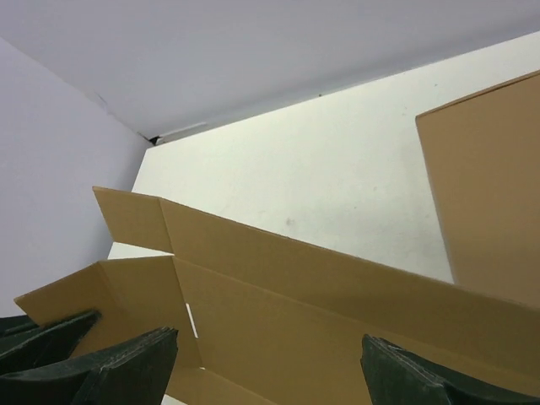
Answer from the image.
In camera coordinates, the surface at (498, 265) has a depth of 0.287 m.
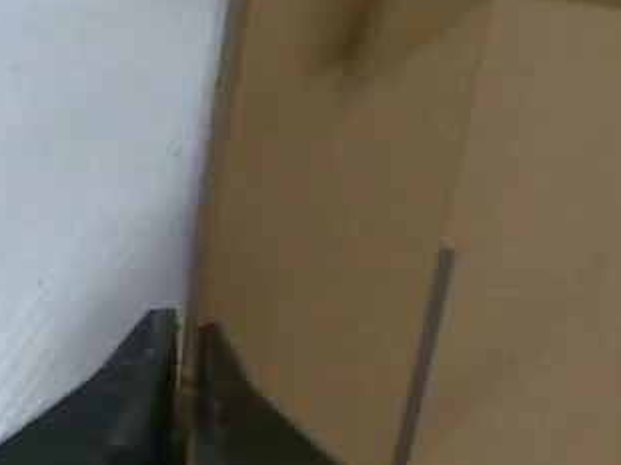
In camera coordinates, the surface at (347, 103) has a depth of 0.227 m.
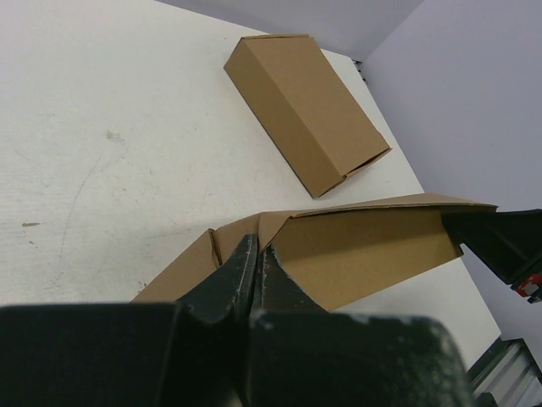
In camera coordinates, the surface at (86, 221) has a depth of 0.318 m.
